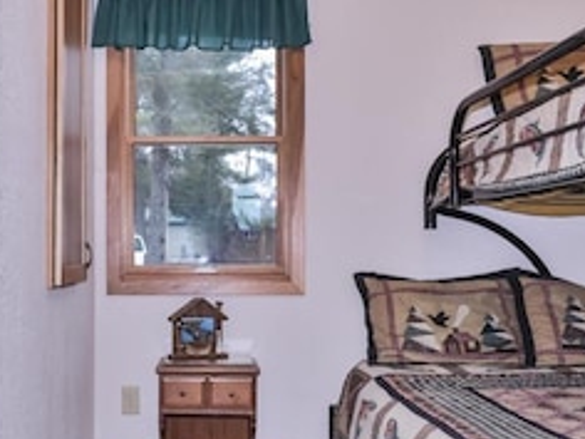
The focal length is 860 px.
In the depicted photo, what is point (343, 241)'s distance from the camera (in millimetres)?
3632

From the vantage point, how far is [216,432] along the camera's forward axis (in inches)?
131

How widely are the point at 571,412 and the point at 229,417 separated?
4.31 ft

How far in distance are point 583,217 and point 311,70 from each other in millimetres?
1279

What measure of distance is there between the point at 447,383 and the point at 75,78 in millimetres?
1639

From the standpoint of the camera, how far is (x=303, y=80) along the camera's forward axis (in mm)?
3637

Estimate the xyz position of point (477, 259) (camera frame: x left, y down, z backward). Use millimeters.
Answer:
(-759, 170, -3711)

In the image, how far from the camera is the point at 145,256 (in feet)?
11.7

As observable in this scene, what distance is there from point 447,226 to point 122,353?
57.2 inches

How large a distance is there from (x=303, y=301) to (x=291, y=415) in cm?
48

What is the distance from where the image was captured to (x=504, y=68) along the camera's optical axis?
367 cm

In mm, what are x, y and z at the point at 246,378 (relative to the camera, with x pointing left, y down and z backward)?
(177, 595, -3211)

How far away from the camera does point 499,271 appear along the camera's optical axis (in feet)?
12.1

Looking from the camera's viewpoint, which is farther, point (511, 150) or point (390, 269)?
point (390, 269)

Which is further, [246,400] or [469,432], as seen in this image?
[246,400]

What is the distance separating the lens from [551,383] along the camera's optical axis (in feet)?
9.58

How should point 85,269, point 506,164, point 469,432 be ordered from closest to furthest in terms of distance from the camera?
point 469,432 → point 506,164 → point 85,269

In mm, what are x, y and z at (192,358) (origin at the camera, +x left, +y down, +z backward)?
(394, 540, -3312)

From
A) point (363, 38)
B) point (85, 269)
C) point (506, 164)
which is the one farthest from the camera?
point (363, 38)

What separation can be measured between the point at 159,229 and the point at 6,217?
1.65 meters

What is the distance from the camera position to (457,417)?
2392mm

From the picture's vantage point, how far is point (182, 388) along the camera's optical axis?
3188 mm
